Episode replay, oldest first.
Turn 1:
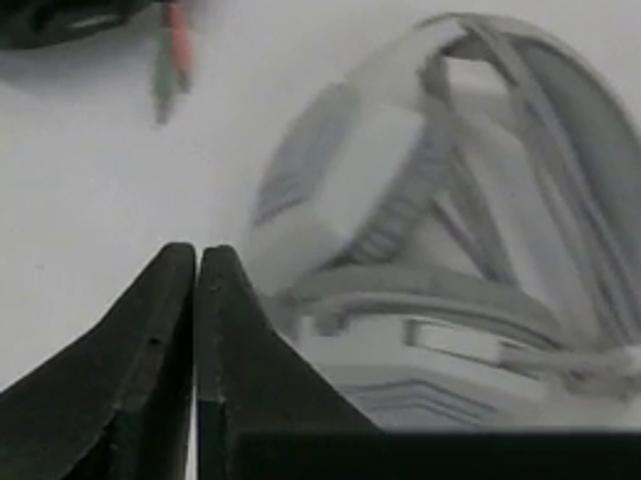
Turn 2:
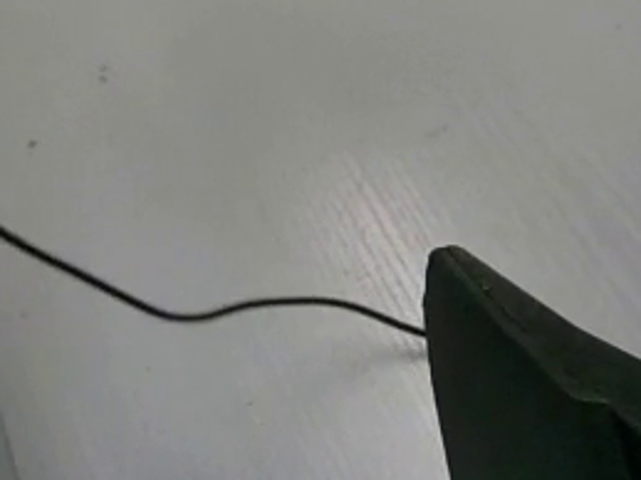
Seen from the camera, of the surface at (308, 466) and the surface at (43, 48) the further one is the surface at (43, 48).
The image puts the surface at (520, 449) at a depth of 10.5cm.
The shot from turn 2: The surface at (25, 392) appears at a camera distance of 34.2cm.
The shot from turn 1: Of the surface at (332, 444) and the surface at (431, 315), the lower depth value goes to the surface at (332, 444).
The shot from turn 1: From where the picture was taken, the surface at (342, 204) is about 38.6cm away.
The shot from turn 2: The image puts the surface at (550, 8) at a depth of 35.9cm.
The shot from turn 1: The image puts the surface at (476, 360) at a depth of 36.3cm.
